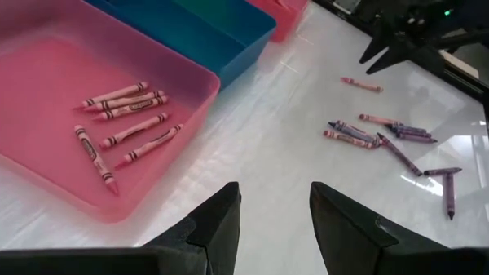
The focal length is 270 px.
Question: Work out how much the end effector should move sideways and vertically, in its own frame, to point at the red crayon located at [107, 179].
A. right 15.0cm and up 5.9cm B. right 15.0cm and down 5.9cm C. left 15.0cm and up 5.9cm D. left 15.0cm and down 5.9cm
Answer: D. left 15.0cm and down 5.9cm

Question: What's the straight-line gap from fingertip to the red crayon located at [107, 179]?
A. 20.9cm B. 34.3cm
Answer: A. 20.9cm

